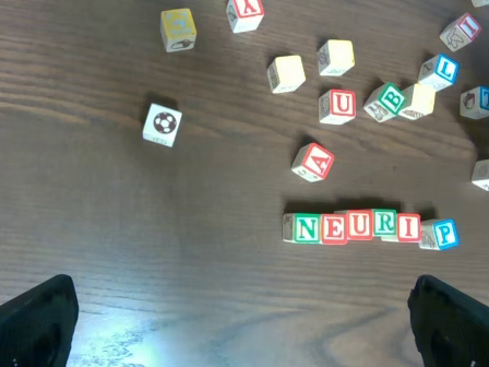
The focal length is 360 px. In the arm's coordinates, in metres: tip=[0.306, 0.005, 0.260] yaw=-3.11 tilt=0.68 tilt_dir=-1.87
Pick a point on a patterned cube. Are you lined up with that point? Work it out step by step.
Patterned cube: pixel (338, 99)
Spot straight below the gripper: (169, 251)
Error right in the image ≈ 0.172 m
Error up in the image ≈ 0.164 m
Image right, in the arm's axes = (cos(yaw), sin(yaw)) = (cos(-3.11), sin(-3.11)) = (-1.000, -0.032)
Image up, in the arm's axes = (-sin(yaw), cos(yaw)) = (0.032, -1.000)
Move = error right × image right + error up × image up = 0.172 × (-1.000, -0.032) + 0.164 × (0.032, -1.000) = (-0.167, -0.170) m
Target = tip + move = (0.306, 0.005) + (-0.167, -0.170) = (0.139, -0.165) m
Distance to move = √((-0.167)² + (-0.170)²) = 0.238 m
Lined up (within 0.02 m)? 0.238 ≥ 0.02, so no
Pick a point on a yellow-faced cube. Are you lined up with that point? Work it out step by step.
Yellow-faced cube: pixel (178, 30)
Spot straight below the gripper: (169, 251)
Error right in the image ≈ -0.004 m
Error up in the image ≈ 0.218 m
Image right, in the arm's axes = (cos(yaw), sin(yaw)) = (cos(-3.11), sin(-3.11)) = (-1.000, -0.032)
Image up, in the arm's axes = (-sin(yaw), cos(yaw)) = (0.032, -1.000)
Move = error right × image right + error up × image up = -0.004 × (-1.000, -0.032) + 0.218 × (0.032, -1.000) = (0.011, -0.218) m
Target = tip + move = (0.306, 0.005) + (0.011, -0.218) = (0.317, -0.213) m
Distance to move = √(0.011² + (-0.218)²) = 0.218 m
Lined up (within 0.02 m)? 0.218 ≥ 0.02, so no
